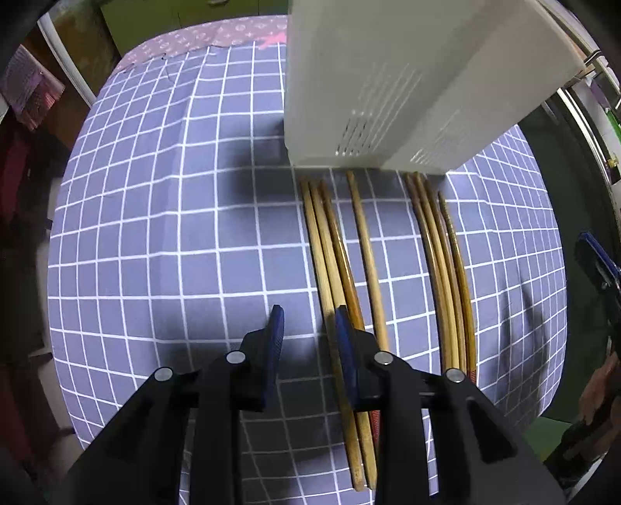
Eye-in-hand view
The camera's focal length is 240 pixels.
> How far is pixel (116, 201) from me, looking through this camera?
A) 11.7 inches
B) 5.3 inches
B) 5.3 inches
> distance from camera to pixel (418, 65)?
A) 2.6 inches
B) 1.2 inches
A) 2.6 inches
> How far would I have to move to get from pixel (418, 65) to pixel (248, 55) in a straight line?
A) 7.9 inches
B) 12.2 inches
A) 7.9 inches
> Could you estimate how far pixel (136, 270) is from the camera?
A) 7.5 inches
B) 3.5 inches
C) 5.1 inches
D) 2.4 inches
C) 5.1 inches
